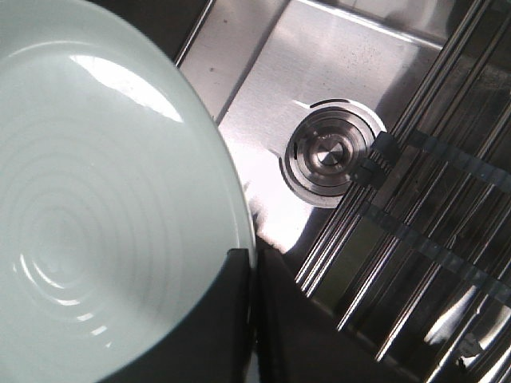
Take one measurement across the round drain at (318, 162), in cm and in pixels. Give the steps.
Real span ≈ 13.6 cm
Opposite edges: (298, 195), (357, 103)
Span in pixels = √((357 - 298)² + (195 - 103)²) = 109 px
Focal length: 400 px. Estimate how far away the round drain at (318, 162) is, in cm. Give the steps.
Distance = focal length × real span / span in pixels = 400 × 13.6 / 109 = 49.9 cm
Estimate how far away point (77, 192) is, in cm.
17.0
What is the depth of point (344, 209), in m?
0.292
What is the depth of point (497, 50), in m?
0.367
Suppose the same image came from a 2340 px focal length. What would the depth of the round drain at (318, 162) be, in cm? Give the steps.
Distance = focal length × real span / span in pixels = 2340 × 13.6 / 109 = 292.0 cm
